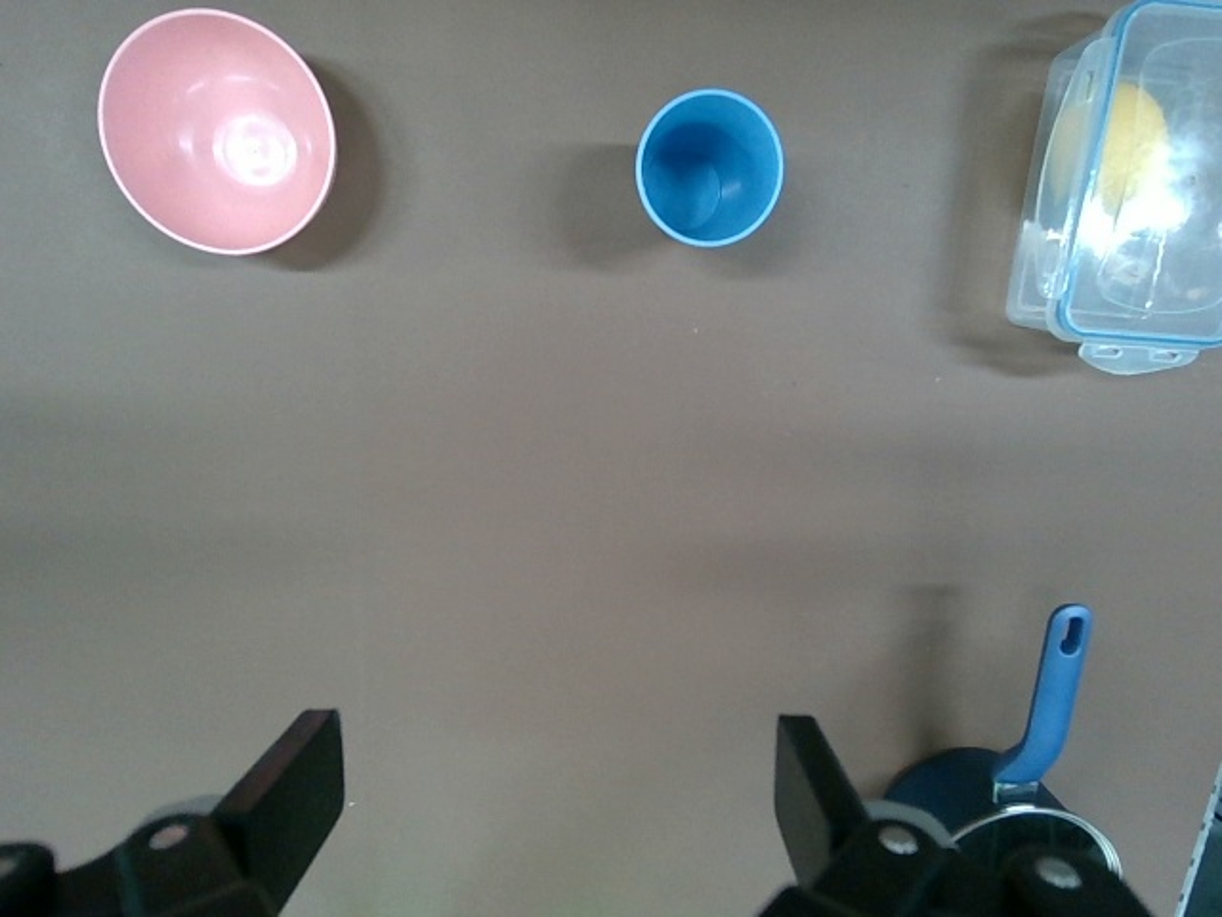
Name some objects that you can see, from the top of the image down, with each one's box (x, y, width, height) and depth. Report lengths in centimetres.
clear plastic food container: [1006, 0, 216, 374], 49.8 cm
pink bowl: [97, 10, 239, 244], 47.1 cm
yellow lemon: [1048, 82, 122, 134], 48.7 cm
blue cup: [636, 88, 147, 158], 50.7 cm
blue handled saucepan: [886, 606, 235, 269], 55.3 cm

